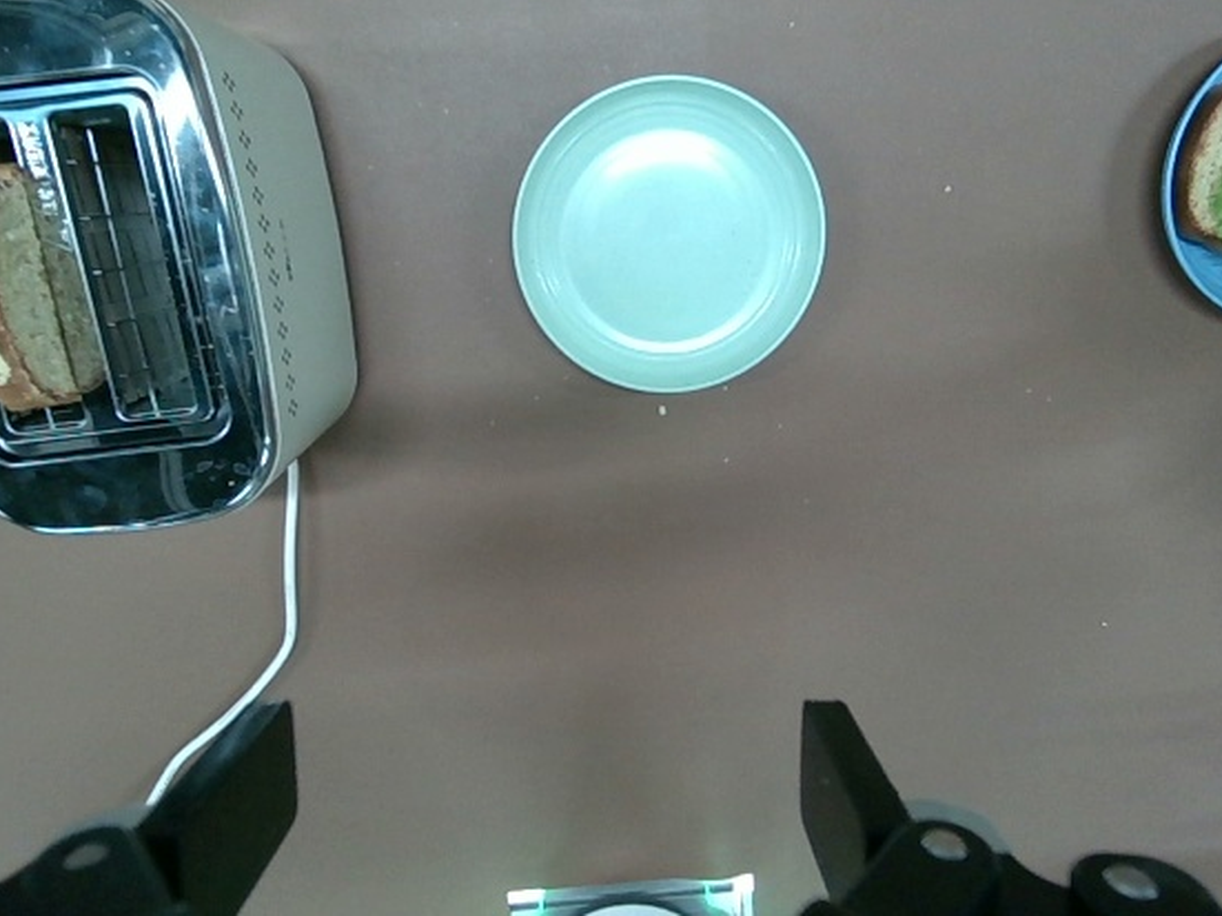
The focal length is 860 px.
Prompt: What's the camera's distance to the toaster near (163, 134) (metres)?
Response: 0.37

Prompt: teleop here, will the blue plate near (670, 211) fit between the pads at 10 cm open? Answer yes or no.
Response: no

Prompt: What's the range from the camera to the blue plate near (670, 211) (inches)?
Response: 22

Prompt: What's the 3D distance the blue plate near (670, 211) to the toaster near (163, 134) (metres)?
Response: 0.30

